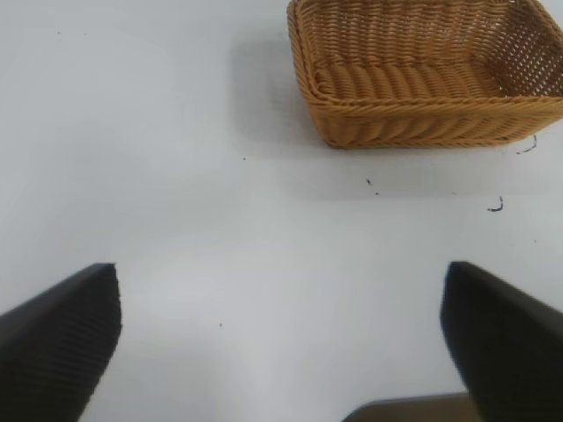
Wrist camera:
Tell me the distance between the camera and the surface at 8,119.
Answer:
17.0 inches
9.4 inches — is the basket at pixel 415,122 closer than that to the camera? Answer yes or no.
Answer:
No
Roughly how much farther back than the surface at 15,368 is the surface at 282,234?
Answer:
11.5 inches
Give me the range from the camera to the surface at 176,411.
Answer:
11.6 inches
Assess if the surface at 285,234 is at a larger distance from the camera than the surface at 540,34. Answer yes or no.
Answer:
No
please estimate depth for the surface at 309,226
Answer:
15.0 inches
